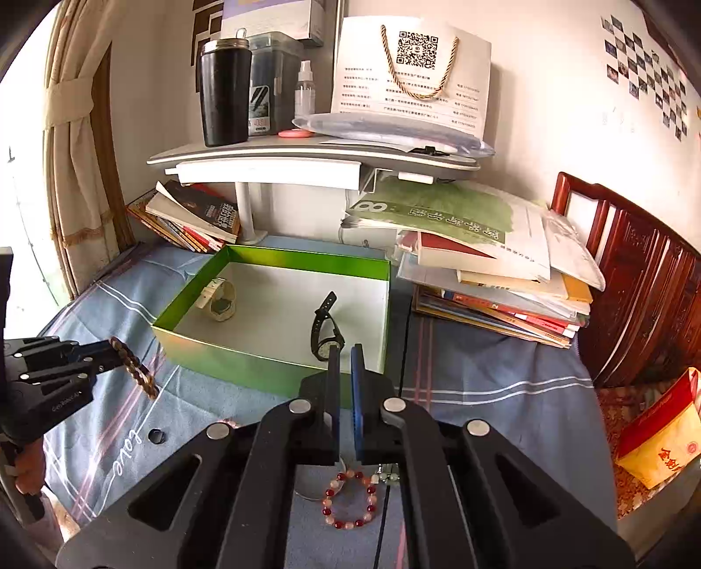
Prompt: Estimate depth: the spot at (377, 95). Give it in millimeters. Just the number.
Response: 328

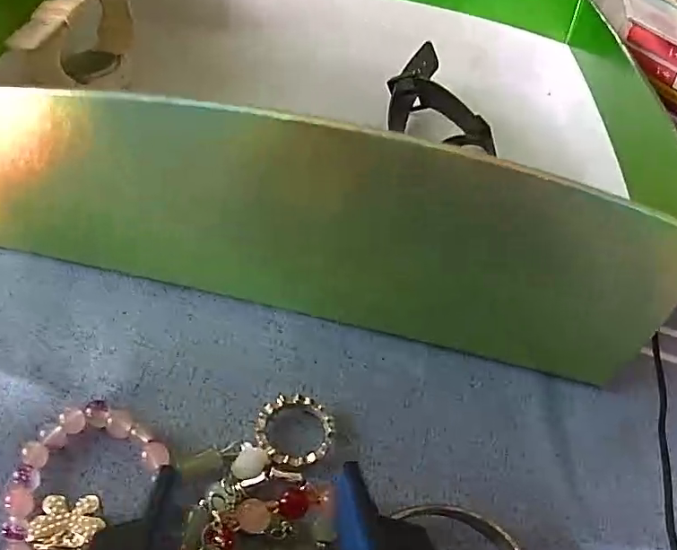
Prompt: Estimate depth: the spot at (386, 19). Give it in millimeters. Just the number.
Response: 288

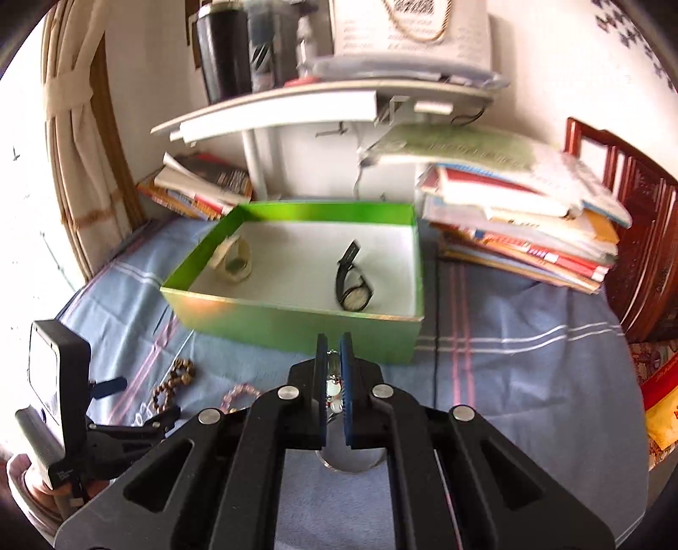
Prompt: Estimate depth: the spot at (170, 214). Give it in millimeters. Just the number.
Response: 588

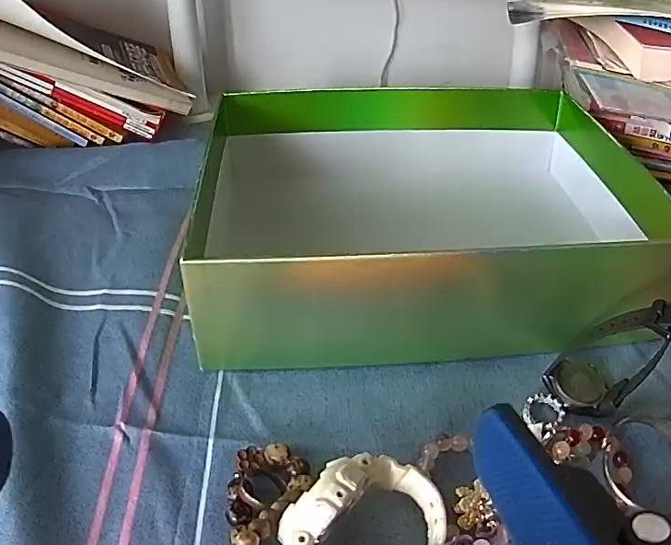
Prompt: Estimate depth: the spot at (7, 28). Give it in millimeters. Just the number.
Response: 400

